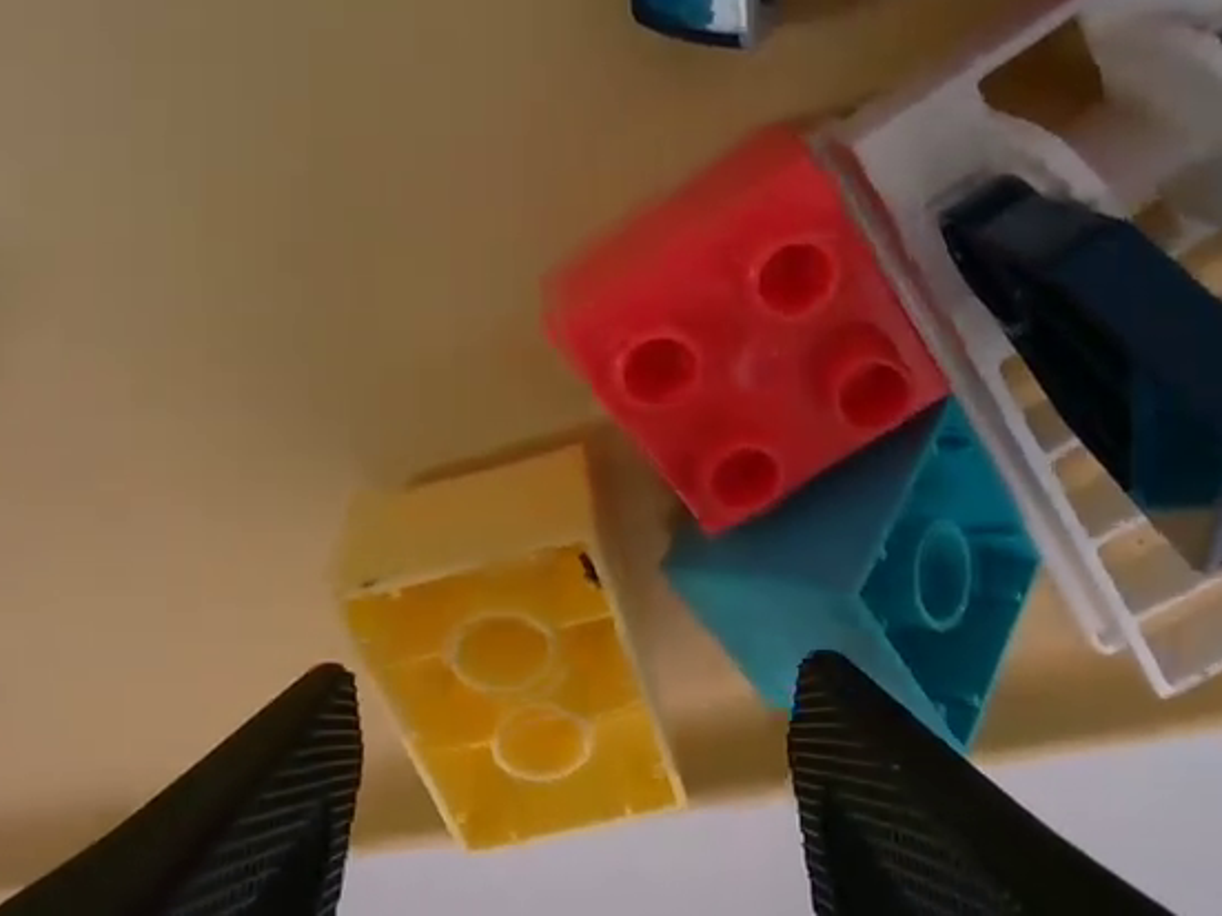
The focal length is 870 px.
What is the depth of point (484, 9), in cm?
9.5
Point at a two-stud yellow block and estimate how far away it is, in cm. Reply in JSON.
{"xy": [515, 675], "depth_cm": 10.9}
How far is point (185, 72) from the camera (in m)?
0.097
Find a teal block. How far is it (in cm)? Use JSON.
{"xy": [923, 571], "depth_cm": 10.5}
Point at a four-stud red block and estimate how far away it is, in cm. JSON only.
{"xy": [735, 342], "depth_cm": 9.2}
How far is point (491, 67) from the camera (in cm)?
9.8
